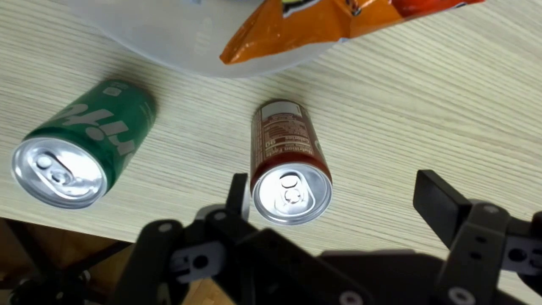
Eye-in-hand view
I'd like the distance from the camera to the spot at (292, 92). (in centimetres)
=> From where the picture was taken, the spot at (292, 92) is about 27.9cm away.
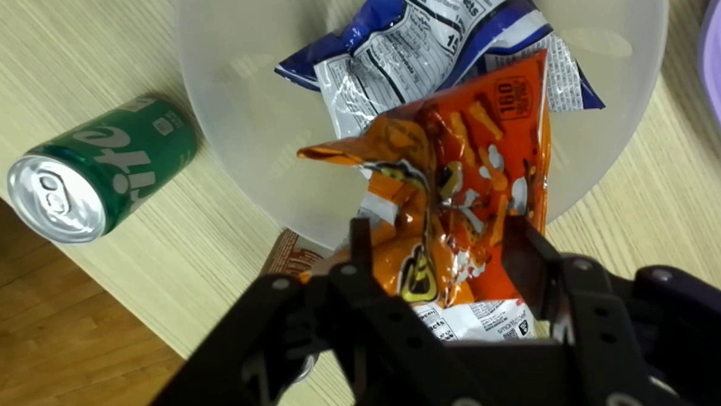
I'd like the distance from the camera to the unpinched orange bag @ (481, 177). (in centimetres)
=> From where the picture was taken, the unpinched orange bag @ (481, 177) is about 17.6cm away.
